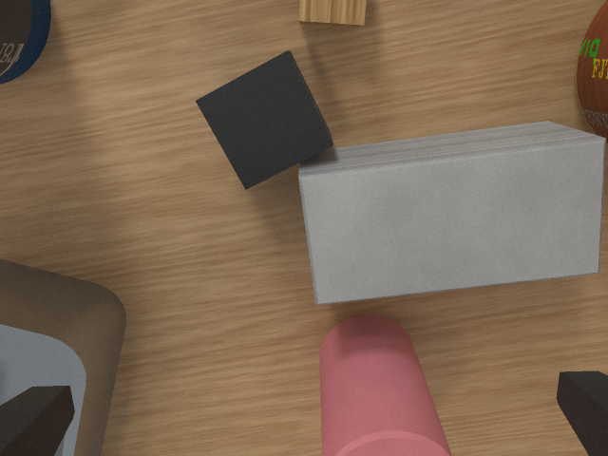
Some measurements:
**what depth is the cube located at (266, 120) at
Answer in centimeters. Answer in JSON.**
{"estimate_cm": 18.2}

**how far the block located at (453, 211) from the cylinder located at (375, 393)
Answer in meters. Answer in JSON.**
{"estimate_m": 0.069}

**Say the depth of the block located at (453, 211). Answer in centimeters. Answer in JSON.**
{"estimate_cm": 17.9}

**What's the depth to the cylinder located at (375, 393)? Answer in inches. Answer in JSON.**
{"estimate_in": 7.4}

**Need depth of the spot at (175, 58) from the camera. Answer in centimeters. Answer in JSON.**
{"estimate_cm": 20.9}

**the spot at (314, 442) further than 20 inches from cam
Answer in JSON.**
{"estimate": false}

